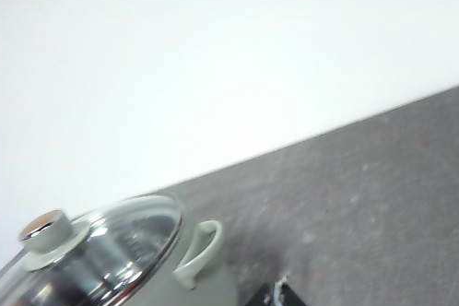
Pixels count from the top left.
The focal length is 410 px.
Query: The lid never gets reached by a sideways scan starting at the image centre if the scan goes which way, right or left?
Result: Right.
Query: Pulling the lid to centre it in the picture: is the trailing edge its right or left side?
Result: Left.
